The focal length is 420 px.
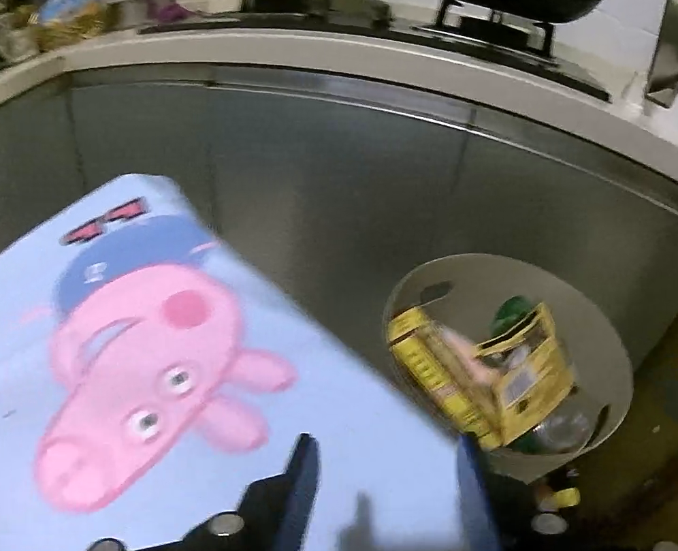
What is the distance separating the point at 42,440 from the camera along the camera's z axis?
7.18 inches

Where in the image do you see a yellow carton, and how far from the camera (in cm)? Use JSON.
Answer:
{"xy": [529, 377], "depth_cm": 29.7}

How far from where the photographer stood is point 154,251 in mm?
300

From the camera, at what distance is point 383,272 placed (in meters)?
0.618

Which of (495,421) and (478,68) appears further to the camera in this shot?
(478,68)

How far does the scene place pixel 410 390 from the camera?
0.916 feet

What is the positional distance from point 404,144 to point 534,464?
0.396m

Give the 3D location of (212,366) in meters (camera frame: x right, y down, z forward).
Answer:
(-0.074, 0.051, 0.231)

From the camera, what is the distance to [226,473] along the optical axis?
0.185 meters

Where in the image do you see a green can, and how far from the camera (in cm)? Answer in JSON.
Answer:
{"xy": [519, 312], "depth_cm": 34.2}

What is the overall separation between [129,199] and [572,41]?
90.5 cm

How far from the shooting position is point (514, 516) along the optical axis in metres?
0.068

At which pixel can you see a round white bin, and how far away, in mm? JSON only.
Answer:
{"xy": [570, 292], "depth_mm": 352}

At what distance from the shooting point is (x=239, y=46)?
49.3 cm

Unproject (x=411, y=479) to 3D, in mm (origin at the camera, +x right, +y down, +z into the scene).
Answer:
(35, 101, 187)

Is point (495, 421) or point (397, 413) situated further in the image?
point (495, 421)

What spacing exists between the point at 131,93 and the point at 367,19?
0.408 m

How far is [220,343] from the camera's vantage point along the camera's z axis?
244 mm

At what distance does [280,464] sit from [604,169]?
45.3 centimetres

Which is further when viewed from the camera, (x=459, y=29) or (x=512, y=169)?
(x=459, y=29)
